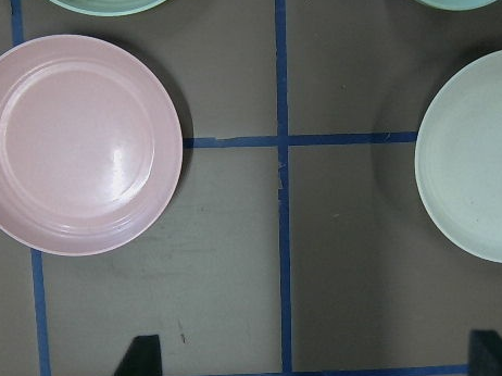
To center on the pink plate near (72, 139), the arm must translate left.
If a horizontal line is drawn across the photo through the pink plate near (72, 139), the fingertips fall below it.
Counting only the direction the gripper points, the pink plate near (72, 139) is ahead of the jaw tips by 320 millimeters.
